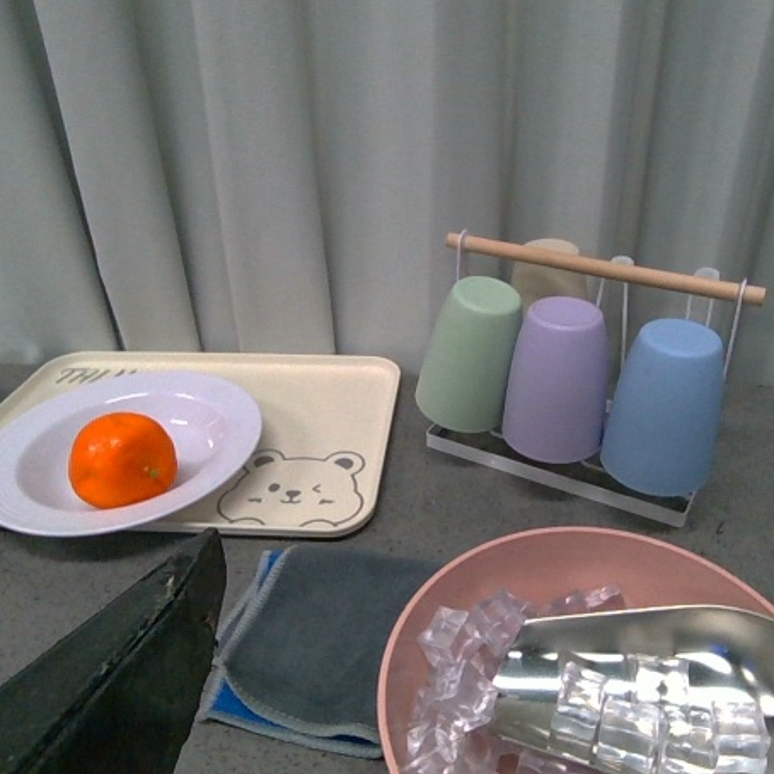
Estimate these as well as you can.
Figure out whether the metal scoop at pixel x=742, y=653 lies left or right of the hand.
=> Right
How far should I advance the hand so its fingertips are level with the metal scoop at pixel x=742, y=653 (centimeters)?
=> About 12.8 cm
